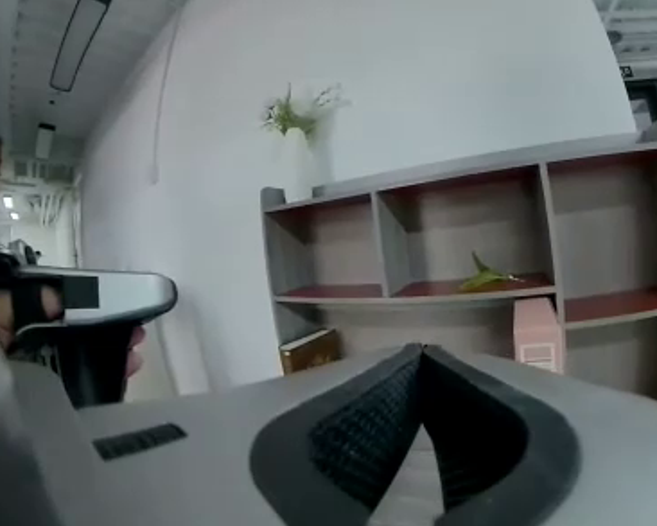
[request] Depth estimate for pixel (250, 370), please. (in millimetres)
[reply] 1067
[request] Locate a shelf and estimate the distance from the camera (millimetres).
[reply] (474, 234), 502 millimeters
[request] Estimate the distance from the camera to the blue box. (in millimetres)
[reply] blue box not found
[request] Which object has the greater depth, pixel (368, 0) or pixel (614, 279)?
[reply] pixel (368, 0)
